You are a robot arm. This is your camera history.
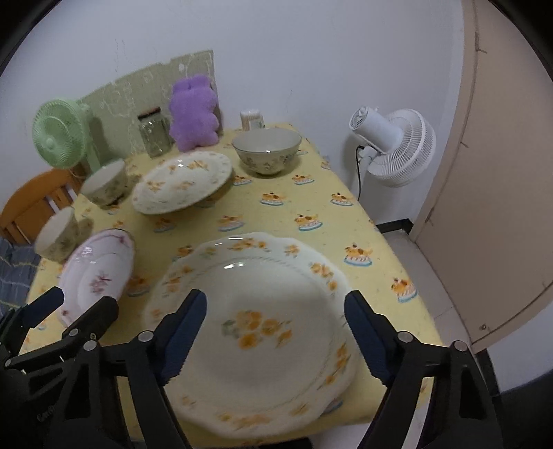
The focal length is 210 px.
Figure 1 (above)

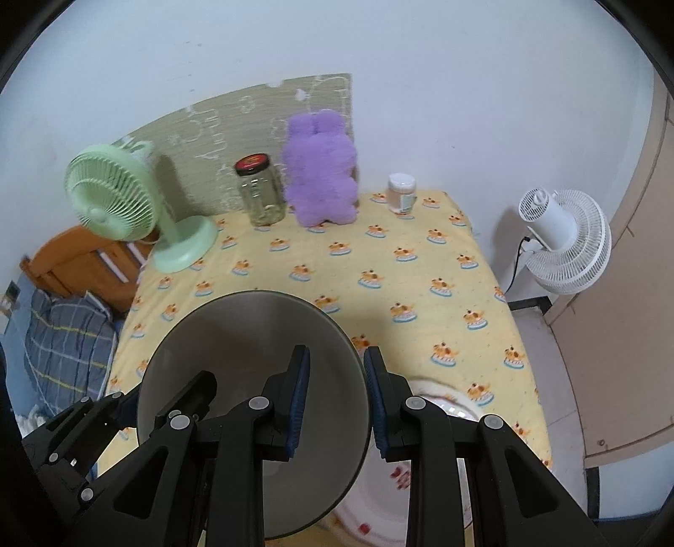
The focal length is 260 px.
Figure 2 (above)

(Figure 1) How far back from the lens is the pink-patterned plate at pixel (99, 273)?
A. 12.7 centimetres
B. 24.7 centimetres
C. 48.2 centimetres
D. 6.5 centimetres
B.
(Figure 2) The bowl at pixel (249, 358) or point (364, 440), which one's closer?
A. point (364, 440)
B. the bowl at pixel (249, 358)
A.
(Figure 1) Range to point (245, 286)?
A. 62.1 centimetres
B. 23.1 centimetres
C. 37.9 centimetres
B.
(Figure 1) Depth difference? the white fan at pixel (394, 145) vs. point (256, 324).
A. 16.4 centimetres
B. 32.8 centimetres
B.
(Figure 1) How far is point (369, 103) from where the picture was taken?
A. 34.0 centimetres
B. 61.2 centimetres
B.
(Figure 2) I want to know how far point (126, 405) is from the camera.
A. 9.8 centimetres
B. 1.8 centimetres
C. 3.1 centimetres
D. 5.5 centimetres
A.
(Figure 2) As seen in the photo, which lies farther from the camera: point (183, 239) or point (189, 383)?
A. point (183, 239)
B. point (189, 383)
A.
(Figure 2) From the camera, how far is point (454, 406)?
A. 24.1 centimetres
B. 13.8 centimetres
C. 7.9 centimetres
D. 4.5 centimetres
A.
